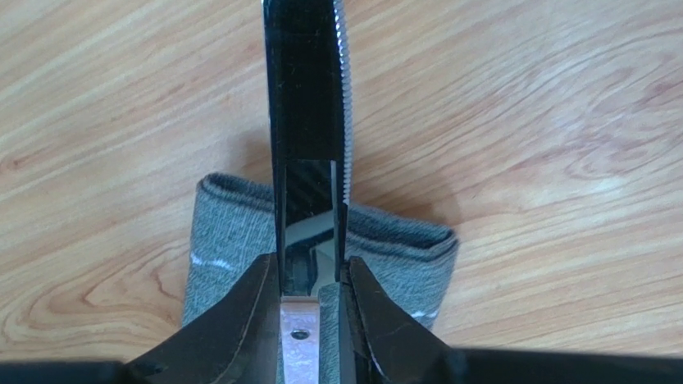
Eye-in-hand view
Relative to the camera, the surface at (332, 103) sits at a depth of 11.0 cm.
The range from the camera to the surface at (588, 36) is 17.1 cm.
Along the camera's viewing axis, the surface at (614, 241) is 19.1 cm out.
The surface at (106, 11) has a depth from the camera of 18.8 cm.
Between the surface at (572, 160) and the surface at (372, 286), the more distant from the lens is the surface at (572, 160).
